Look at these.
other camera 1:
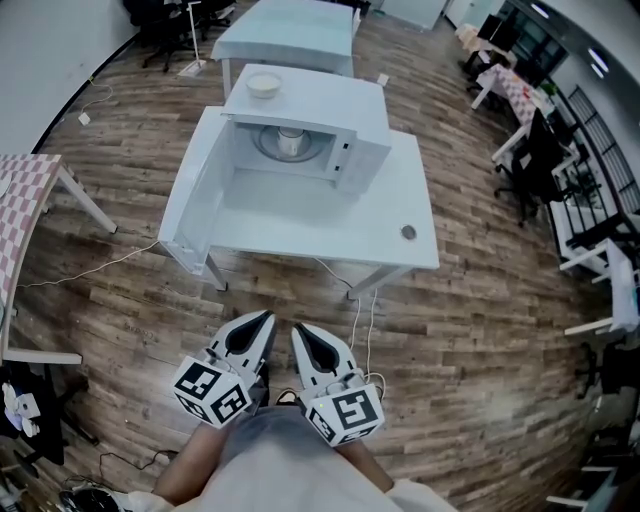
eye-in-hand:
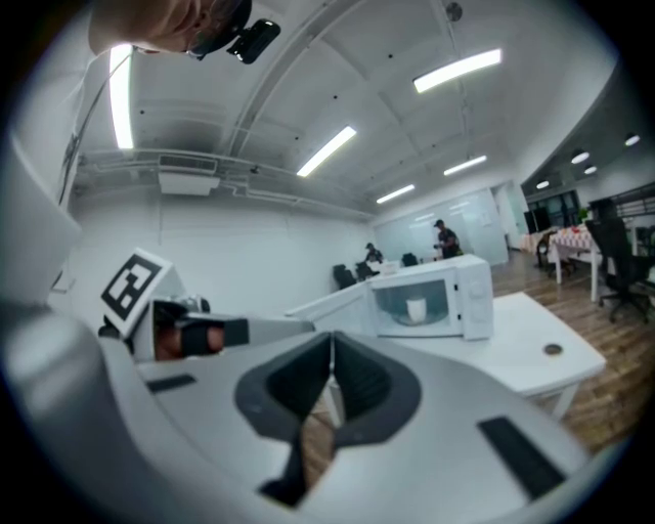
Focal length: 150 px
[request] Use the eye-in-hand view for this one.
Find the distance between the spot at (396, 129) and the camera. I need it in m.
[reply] 2.70 metres
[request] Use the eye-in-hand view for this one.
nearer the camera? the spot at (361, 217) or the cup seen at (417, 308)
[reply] the cup seen at (417, 308)
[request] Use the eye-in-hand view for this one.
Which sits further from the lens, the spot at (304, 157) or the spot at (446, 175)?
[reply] the spot at (446, 175)
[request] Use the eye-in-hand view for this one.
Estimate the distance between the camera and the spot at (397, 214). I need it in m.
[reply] 5.50 metres
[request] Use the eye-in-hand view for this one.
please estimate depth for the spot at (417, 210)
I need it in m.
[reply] 4.95 metres
